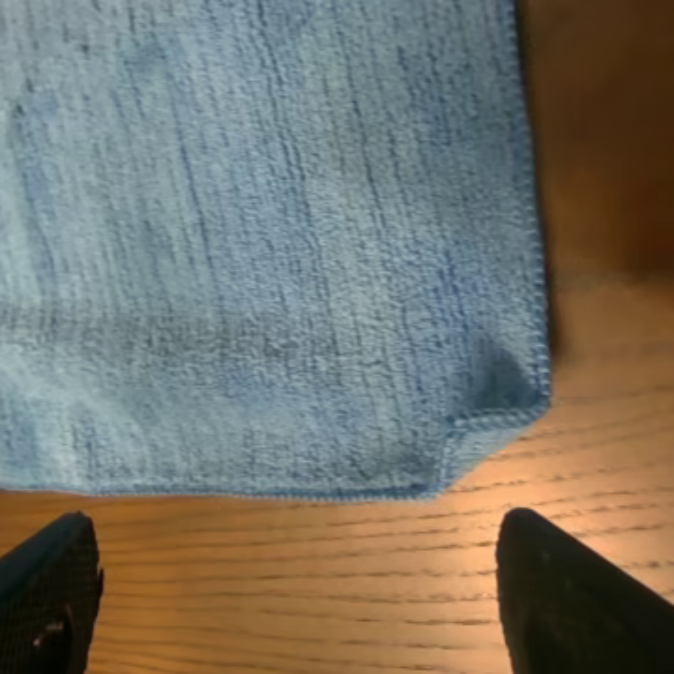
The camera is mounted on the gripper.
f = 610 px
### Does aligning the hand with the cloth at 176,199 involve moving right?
No.

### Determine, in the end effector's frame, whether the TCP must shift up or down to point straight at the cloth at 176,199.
Up.

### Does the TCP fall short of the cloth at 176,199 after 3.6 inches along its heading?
Yes.

